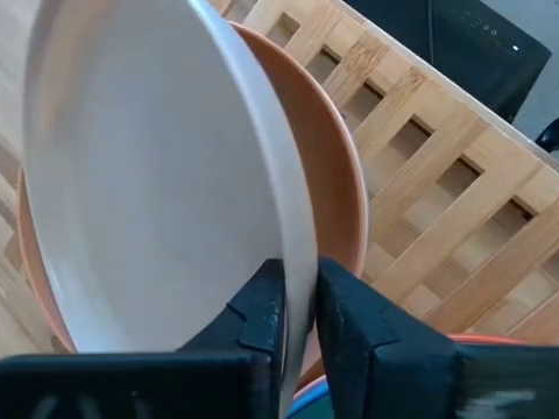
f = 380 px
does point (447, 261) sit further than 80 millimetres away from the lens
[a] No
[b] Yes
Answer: b
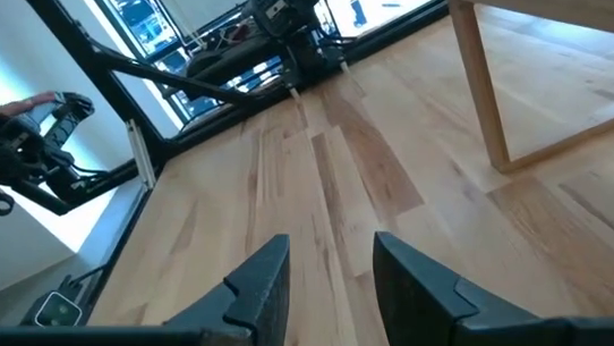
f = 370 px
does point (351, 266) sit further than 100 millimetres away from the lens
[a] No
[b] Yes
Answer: b
